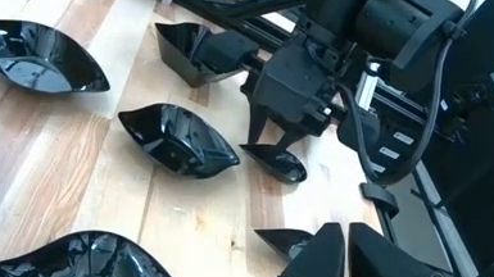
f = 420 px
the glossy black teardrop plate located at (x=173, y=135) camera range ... 36.2 centimetres
